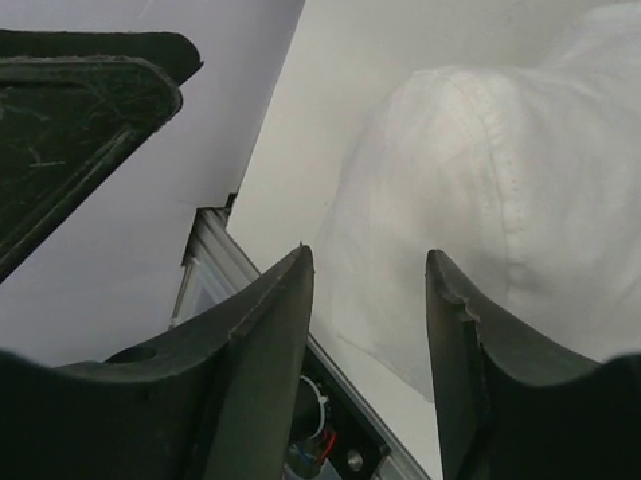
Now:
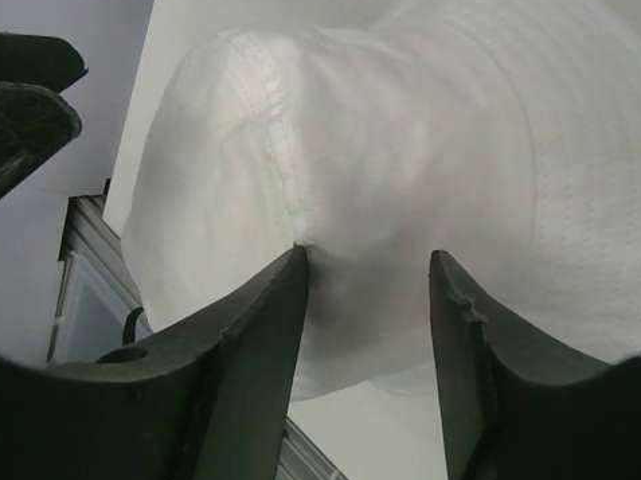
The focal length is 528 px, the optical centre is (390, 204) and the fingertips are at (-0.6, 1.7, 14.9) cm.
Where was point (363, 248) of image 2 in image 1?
[571, 268]
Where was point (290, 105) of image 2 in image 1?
[513, 136]
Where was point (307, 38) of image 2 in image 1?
[517, 77]
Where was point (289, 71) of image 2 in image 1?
[508, 106]
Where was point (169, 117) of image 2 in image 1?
[383, 141]
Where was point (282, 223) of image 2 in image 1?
[496, 240]
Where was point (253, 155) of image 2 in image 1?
[474, 178]
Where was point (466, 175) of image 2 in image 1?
out of view
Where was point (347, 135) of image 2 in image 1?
[562, 165]
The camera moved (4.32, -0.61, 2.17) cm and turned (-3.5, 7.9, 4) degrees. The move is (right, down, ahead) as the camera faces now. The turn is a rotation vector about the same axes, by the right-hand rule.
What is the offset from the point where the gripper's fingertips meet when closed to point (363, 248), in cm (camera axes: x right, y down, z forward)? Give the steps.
In image 1: (571, 268)
Lens distortion: small
Corrected for the turn = (571, 268) rotated by (3.5, -7.9, -4) degrees = (495, 224)
Shift in x = 495 - 363 = 132 px
Pixels from centre = 495 - 390 = 105 px
Depth = (focal length * move right - pixels from centre * move ahead) / shift = (528 * 4.32 - 105 * 2.17) / 132 = (2280.96 - 227.85) / 132 = 2053.11 / 132 = 15.6 cm
Right of the camera = (x - centre x) * depth / focal length = (363 - 390) * 15.6 / 528 = -0.8 cm
Down from the camera = (y - centre y) * depth / focal length = (248 - 204) * 15.6 / 528 = 1.3 cm
From the fingertips = (right, down, depth) - fingertips = (-0.8, 1.3, 15.6) - (-0.6, 1.7, 14.9) = (-0.2, -0.4, 0.7) cm
Would the fingertips close on that exact spot? maybe
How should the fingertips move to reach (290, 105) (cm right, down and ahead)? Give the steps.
In image 1: (513, 136)
Lens distortion: small
Corrected for the turn = (513, 136) rotated by (3.5, -7.9, -4) degrees = (433, 99)
Shift in x = 433 - 290 = 143 px
Pixels from centre = 433 - 390 = 43 px
Depth = (focal length * move right - pixels from centre * move ahead) / shift = (528 * 4.32 - 43 * 2.17) / 143 = (2280.96 - 93.31) / 143 = 2187.65 / 143 = 15.3 cm
Right of the camera = (x - centre x) * depth / focal length = (290 - 390) * 15.3 / 528 = -2.9 cm
Down from the camera = (y - centre y) * depth / focal length = (105 - 204) * 15.3 / 528 = -2.9 cm
From the fingertips = (right, down, depth) - fingertips = (-2.9, -2.9, 15.3) - (-0.6, 1.7, 14.9) = (-2.3, -4.6, 0.4) cm
Would the fingertips close on that exact spot? no
